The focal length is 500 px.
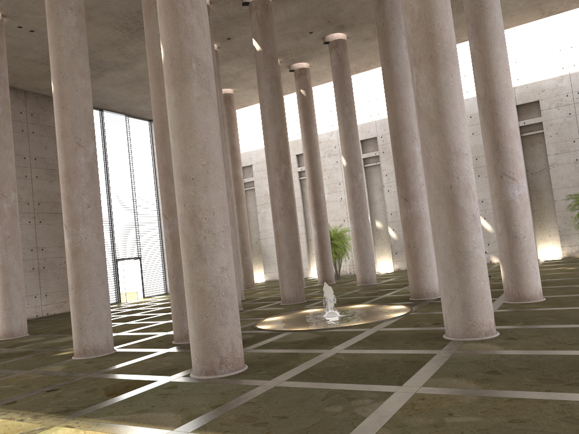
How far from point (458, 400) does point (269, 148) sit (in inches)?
490

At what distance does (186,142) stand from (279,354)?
383 cm

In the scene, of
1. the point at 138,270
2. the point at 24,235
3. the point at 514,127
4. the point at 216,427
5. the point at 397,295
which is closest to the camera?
the point at 216,427

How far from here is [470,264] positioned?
26.3 feet

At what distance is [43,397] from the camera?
7.33 metres

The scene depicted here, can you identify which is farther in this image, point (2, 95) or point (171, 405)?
point (2, 95)

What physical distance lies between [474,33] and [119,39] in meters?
13.4

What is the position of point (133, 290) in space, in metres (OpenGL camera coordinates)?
(-11.47, -5.39, -36.92)

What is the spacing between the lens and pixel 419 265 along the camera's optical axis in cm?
1371

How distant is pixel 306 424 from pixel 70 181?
7865mm

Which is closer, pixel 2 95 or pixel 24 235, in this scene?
pixel 2 95

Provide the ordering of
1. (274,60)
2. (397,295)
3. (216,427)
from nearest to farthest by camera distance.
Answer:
(216,427) → (397,295) → (274,60)

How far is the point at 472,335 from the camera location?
7.95 m

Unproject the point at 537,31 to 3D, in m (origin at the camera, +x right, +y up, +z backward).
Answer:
(11.60, 8.69, -23.46)

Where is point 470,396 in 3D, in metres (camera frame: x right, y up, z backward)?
(1.90, -1.88, -5.25)

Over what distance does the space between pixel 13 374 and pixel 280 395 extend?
6.10m

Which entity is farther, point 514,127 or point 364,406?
point 514,127

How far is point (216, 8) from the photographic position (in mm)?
17717

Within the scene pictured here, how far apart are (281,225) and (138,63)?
10.7 meters

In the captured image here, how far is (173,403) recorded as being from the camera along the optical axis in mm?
6235

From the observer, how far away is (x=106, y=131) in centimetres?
2713

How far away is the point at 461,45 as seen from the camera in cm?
2521

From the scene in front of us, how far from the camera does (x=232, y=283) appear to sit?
25.3 feet
